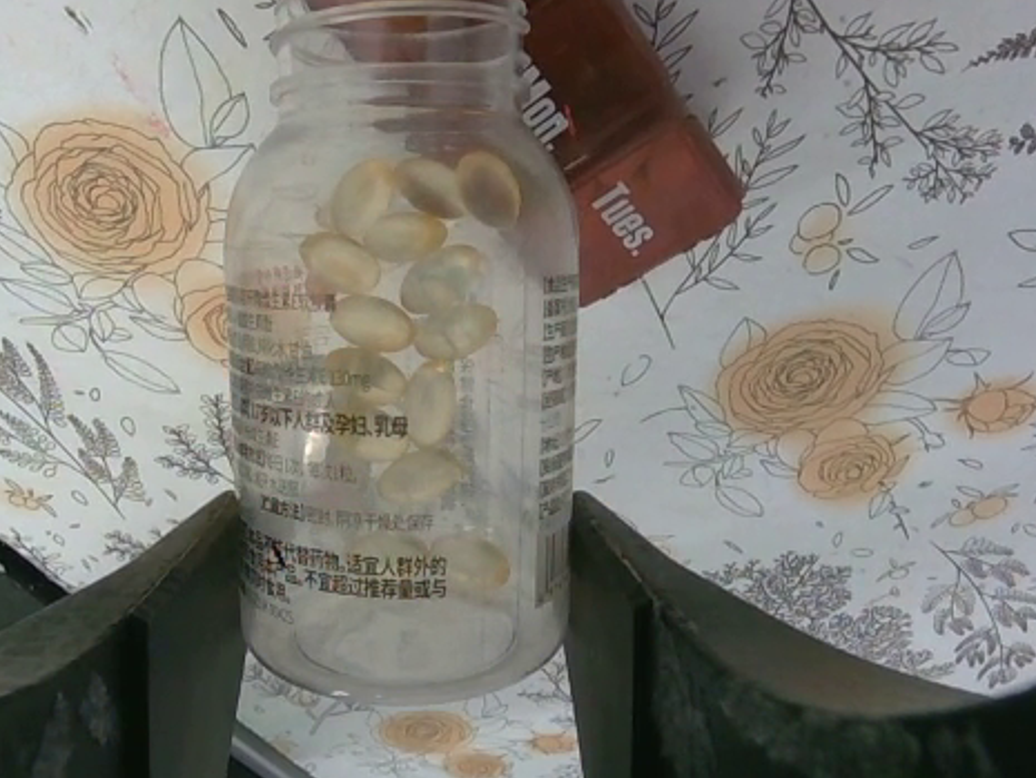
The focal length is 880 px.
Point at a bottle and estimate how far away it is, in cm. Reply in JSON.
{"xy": [404, 257], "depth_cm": 10.7}
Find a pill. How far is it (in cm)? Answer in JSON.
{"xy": [373, 324], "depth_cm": 10.7}
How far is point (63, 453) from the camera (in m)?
0.242
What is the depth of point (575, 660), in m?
0.129
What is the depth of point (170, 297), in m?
0.204
